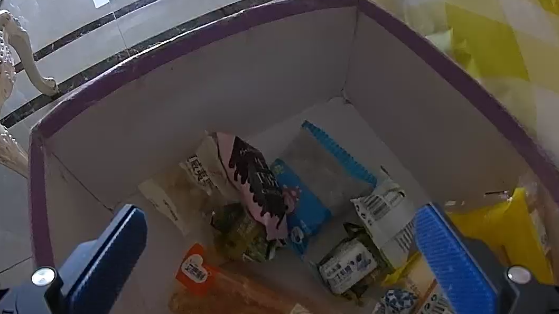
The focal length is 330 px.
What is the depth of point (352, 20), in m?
0.235
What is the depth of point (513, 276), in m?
0.061
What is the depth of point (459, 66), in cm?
17.8
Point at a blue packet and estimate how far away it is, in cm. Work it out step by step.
Position in the image: (316, 172)
Edges: (279, 157), (336, 214)
Size in the image = √((336 − 279)² + (214 − 157)²) = 81 px
Physical size ≈ 5.7 cm
Depth = focal length × physical size ÷ size in the image = 330 × 5.7 ÷ 81 = 23.2 cm
